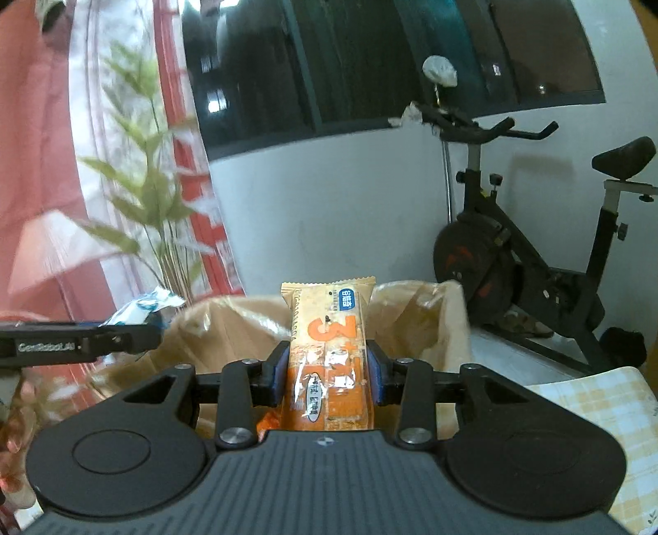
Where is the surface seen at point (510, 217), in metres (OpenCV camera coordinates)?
(0.851, -0.248, 1.203)

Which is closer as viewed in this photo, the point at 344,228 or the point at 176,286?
the point at 176,286

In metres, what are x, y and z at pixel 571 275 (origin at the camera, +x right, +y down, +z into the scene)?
(0.821, 0.011, 0.780)

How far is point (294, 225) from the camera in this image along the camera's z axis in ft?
3.96

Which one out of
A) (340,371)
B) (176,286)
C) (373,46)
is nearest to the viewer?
(340,371)

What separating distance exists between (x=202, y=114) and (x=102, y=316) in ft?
3.24

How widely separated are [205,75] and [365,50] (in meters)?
0.85

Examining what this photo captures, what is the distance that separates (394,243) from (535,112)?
89.6cm

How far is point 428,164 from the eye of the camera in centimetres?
142.8

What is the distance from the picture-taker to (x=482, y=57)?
1136 mm

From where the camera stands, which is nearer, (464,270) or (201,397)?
(201,397)

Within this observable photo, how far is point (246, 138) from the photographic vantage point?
48.20 inches

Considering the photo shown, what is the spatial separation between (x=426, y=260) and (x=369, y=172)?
53.1cm

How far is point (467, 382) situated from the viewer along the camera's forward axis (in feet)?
0.26

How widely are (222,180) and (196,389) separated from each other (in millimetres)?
1095

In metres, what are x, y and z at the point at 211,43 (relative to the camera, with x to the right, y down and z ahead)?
(-0.519, -1.050, 1.054)

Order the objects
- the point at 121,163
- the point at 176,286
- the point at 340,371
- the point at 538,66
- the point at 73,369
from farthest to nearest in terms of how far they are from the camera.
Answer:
the point at 538,66, the point at 176,286, the point at 121,163, the point at 73,369, the point at 340,371

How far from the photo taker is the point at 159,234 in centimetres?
65.7

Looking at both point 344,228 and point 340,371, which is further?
point 344,228

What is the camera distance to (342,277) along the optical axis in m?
1.33

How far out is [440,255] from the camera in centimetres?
138.1

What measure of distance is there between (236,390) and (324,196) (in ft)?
4.00

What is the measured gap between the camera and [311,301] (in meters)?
0.14
